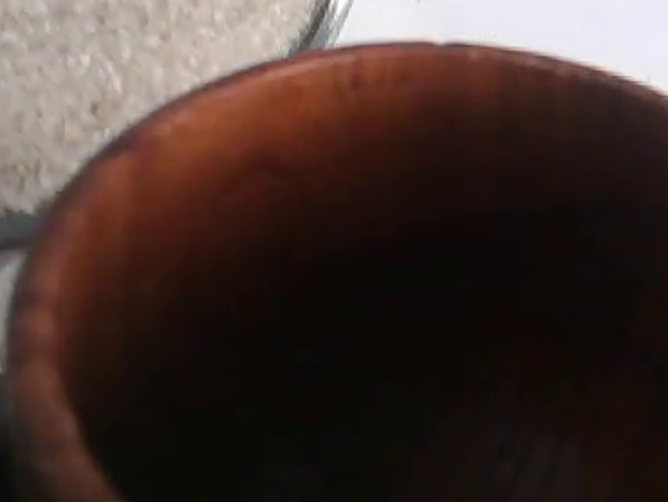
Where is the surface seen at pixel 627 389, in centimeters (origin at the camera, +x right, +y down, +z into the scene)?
(3.8, 1.8, 11.5)

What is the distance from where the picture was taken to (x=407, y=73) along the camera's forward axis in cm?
10.4

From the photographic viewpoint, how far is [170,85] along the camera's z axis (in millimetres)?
232

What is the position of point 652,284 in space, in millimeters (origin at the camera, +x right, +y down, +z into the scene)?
(39, 4, 108)

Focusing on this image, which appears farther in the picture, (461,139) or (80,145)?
(80,145)

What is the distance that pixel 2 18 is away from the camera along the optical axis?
21.9cm

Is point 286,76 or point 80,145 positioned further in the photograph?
point 80,145

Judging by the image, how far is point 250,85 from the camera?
9.8 cm

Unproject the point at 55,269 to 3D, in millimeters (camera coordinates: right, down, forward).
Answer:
(-25, 2, 83)

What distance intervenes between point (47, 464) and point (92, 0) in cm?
18.0

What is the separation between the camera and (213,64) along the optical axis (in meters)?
0.24

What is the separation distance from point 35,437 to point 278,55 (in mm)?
190

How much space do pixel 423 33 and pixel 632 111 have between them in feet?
0.69

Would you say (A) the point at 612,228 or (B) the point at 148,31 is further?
(B) the point at 148,31

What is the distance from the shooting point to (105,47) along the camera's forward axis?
22.7 centimetres

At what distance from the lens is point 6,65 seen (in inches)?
8.65

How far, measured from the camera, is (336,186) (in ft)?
0.36

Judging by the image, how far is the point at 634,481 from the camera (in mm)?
115

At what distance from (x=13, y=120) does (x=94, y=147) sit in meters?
0.02
